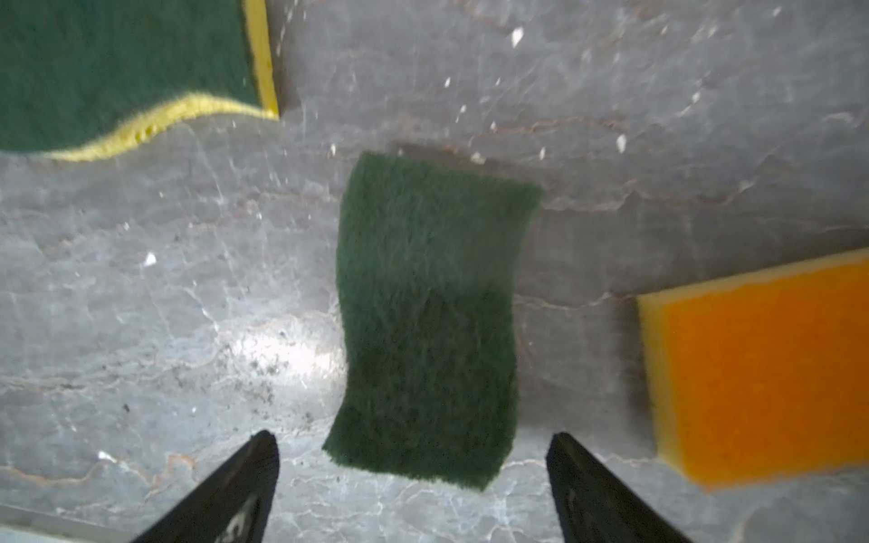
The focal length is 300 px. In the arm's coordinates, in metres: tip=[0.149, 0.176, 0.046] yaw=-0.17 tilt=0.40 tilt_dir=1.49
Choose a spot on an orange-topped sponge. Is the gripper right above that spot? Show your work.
Orange-topped sponge: at (761, 376)
Spot straight below the gripper: (422, 410)
Offset right in the picture ≈ 0.127 m
Offset up in the picture ≈ 0.014 m
Picture right, in the arm's axes = (cos(yaw), sin(yaw)) = (cos(-0.17), sin(-0.17)) = (0.986, -0.169)
Picture up, in the arm's axes = (-sin(yaw), cos(yaw)) = (0.169, 0.986)
Move = offset right × picture right + offset up × picture up = 0.127 × (0.986, -0.169) + 0.014 × (0.169, 0.986) = (0.128, -0.008) m
New position = tip + move = (0.149, 0.176) + (0.128, -0.008) = (0.277, 0.168) m
Distance to move = √(0.128² + (-0.008)²) = 0.128 m
Lined up (within 0.02 m)? 0.128 ≥ 0.02, so no
